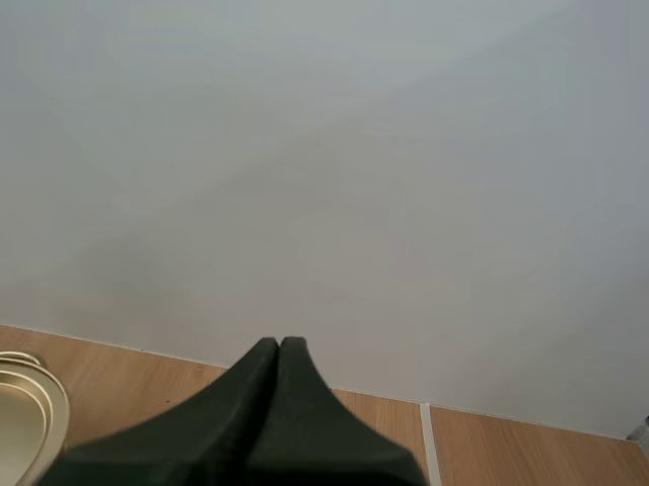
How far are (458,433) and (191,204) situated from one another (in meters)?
0.391

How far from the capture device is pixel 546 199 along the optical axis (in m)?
0.333

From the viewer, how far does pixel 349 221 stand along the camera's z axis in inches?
14.17

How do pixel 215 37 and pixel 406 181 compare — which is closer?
pixel 215 37

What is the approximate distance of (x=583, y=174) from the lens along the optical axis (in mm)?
319

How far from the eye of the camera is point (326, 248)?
0.377 metres

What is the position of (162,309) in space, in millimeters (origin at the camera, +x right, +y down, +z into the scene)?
(-184, 70, 439)

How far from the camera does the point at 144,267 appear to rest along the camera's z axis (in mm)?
409

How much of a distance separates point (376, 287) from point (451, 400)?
7.74 inches

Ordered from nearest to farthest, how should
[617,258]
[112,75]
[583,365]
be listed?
[112,75], [617,258], [583,365]

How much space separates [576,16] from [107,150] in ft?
1.239

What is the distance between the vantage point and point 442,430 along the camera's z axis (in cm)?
45.5

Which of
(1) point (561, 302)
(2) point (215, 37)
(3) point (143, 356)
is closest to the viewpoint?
(2) point (215, 37)

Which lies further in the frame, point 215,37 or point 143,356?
point 143,356

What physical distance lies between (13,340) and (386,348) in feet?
1.429

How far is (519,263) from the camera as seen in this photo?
1.208ft

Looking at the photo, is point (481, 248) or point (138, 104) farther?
point (481, 248)

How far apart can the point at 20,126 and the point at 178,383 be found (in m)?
0.301

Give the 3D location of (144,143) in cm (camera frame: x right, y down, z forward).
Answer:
(-15.7, -9.0, 33.7)

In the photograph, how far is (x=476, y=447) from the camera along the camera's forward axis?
44.4cm

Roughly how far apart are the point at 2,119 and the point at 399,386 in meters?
0.479

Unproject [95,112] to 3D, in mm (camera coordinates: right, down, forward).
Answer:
(-194, -113, 326)

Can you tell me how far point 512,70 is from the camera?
284mm
